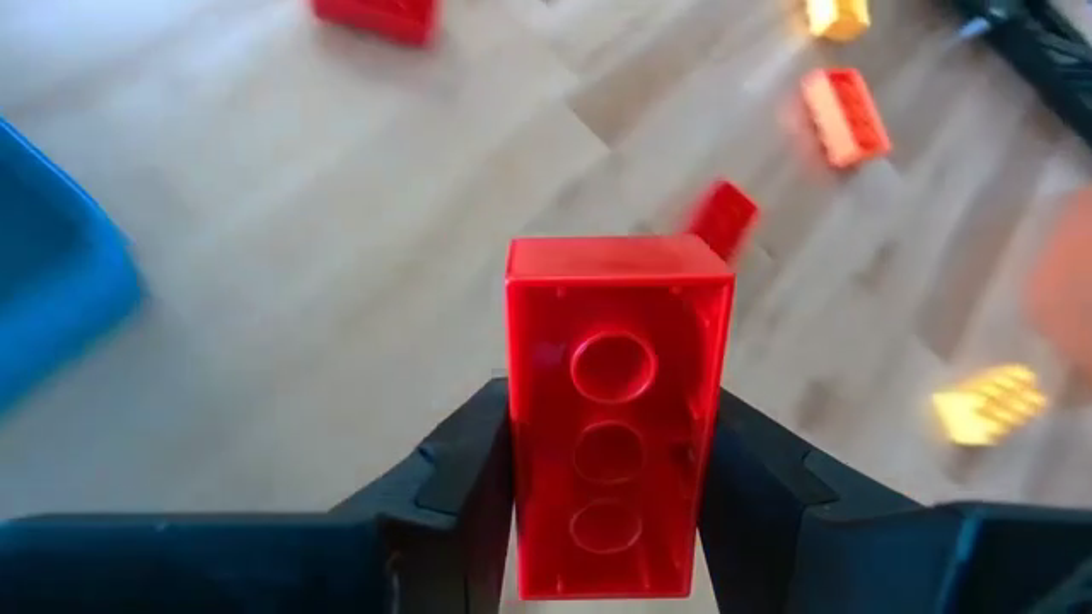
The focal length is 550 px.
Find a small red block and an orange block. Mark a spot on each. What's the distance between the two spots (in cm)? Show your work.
Small red block: pixel (726, 214), depth ≈ 32.2 cm
Orange block: pixel (840, 103), depth ≈ 37.8 cm
Offset across the image ≈ 13.1 cm
Depth offset = 37.8 - 32.2 = 5.6 cm
Distance = sqrt(offset across the image^2 + depth offset^2) = sqrt(13.1^2 + 5.6^2) = 14.2 cm
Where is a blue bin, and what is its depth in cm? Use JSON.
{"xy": [70, 282], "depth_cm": 18.0}
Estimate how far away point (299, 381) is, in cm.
24.9
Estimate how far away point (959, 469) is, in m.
0.35
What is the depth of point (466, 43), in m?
0.32
